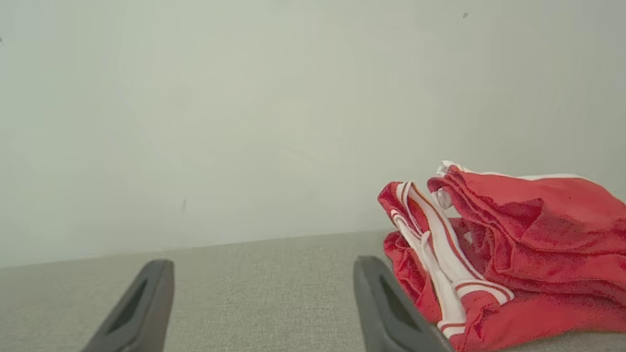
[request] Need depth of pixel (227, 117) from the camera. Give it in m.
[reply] Depth: 0.618 m.
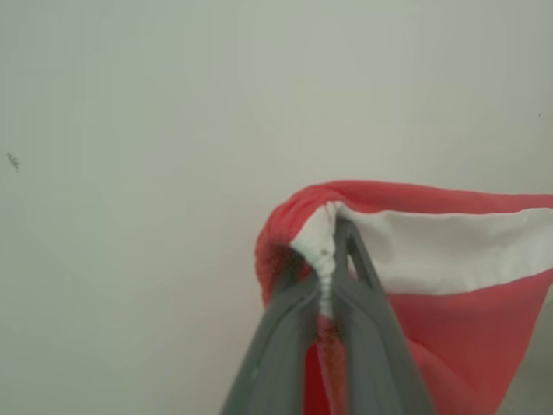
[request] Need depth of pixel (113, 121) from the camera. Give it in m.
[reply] Depth: 0.269 m.
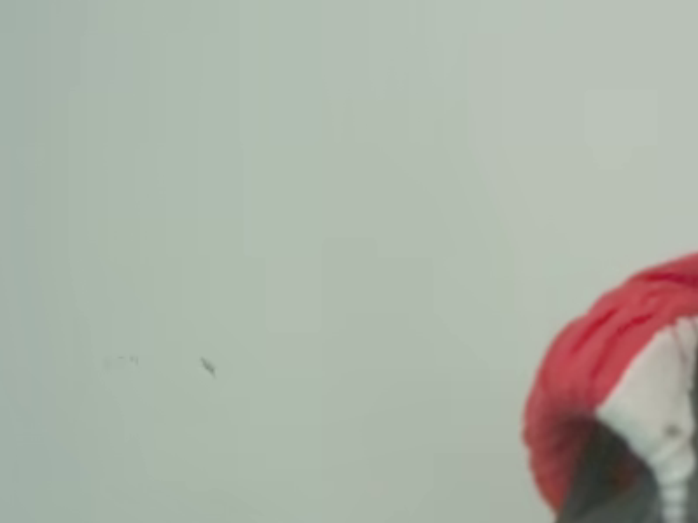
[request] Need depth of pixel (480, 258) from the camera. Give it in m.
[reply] Depth: 0.507 m.
